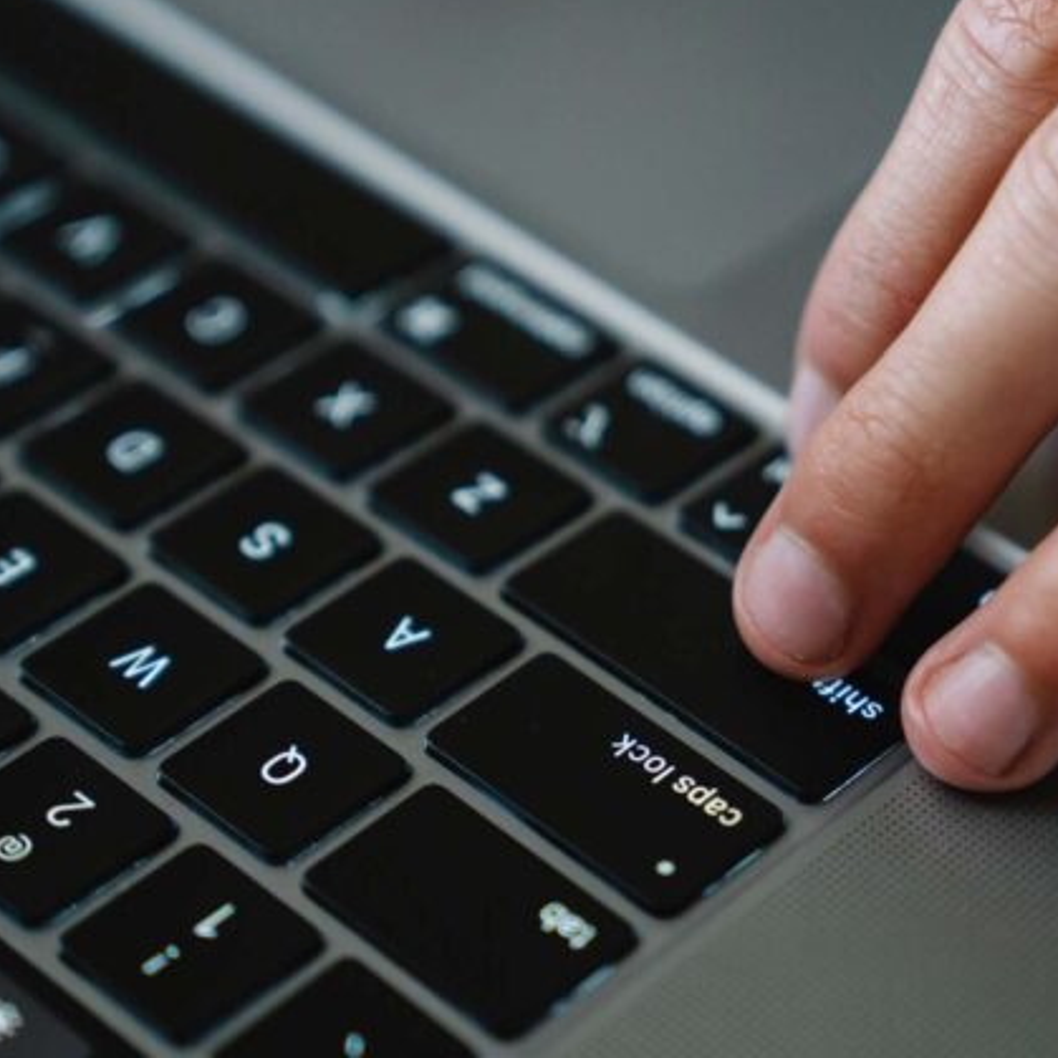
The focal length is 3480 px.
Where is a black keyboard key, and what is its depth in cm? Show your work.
Pixel: (705, 657)
Endpoints: (549, 556), (867, 763)
Span in the image = √((867 − 549)² + (763 − 556)²) = 379 px
True span ≈ 3.7 cm
Depth = focal length × true span / span in the image = 3480 × 3.7 / 379 = 34.0 cm
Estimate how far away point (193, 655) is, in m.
0.34
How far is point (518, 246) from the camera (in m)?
0.39
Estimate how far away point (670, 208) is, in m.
0.39
